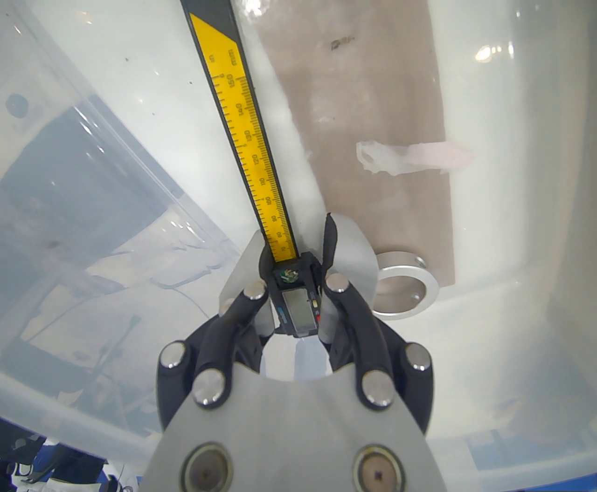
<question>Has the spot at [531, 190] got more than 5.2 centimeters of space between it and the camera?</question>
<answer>Yes.</answer>
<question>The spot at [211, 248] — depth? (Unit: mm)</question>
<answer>~136 millimeters.</answer>
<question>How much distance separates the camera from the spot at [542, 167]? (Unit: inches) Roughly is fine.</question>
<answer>~4 inches.</answer>
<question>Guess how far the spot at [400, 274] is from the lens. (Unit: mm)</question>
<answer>~126 millimeters.</answer>
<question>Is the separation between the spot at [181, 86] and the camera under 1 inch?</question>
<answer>No.</answer>
